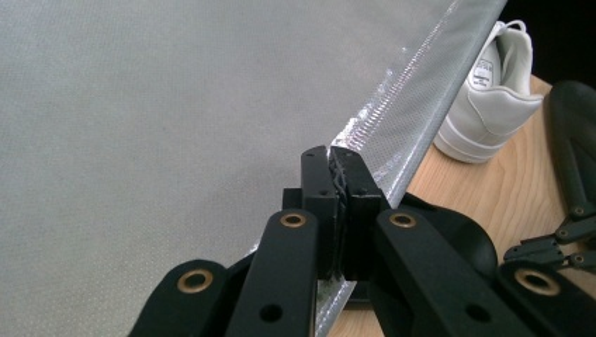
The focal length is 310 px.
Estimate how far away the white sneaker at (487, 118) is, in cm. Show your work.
Real size ≈ 14.4 cm
Edge pixels: (465, 161), (530, 40)
Apparent size = sqrt((530 - 465)^2 + (161 - 40)^2) = 137 px
Distance = focal length * real size / apparent size = 310 * 14.4 / 137 = 32.6 cm
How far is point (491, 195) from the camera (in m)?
0.357
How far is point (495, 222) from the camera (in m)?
0.341
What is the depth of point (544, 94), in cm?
45.5
